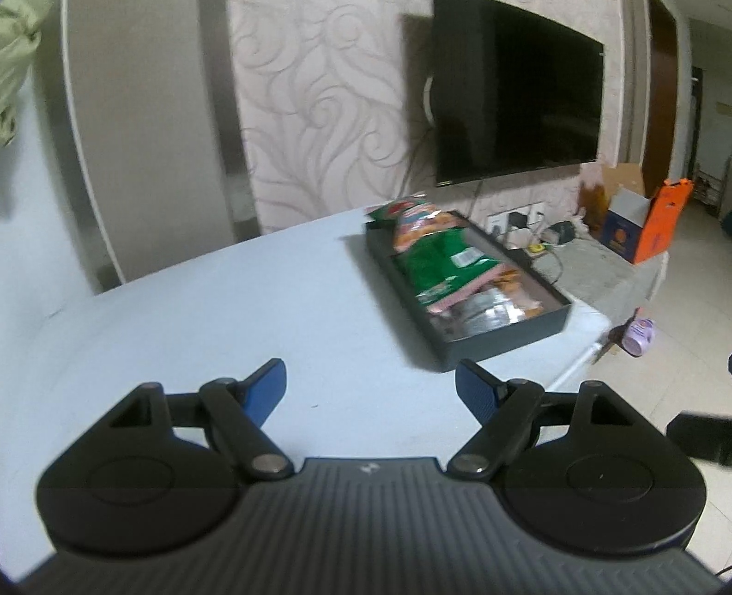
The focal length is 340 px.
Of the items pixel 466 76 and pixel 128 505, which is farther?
pixel 466 76

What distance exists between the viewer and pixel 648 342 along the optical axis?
4.201ft

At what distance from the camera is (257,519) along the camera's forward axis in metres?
0.047

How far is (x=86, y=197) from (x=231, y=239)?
1.084ft

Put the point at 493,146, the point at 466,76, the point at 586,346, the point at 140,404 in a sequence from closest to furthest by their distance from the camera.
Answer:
the point at 140,404, the point at 586,346, the point at 466,76, the point at 493,146

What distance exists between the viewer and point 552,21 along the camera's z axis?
68.4 centimetres

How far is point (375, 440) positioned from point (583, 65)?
134.2cm

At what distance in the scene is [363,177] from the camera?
0.807 meters

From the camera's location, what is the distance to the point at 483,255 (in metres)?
0.373

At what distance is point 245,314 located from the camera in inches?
17.03

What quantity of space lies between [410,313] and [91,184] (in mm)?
624

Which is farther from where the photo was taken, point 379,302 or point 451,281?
point 379,302

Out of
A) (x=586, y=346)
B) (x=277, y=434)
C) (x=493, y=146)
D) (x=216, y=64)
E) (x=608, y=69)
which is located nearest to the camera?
(x=277, y=434)

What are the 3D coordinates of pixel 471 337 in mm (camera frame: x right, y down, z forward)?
(100, 38, 314)

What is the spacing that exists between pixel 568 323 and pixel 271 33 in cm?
73.9

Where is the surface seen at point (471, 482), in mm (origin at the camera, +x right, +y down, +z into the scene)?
(19, 34, 55)

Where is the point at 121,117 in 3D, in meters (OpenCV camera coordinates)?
(-0.449, -0.321, 0.439)

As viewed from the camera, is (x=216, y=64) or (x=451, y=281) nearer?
(x=451, y=281)

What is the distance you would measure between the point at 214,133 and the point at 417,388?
0.565 meters

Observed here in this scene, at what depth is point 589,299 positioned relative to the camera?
0.967 meters

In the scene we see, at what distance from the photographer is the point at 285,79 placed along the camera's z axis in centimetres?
59.6

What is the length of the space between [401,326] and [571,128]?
1.095 metres

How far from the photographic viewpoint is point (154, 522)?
0.135ft
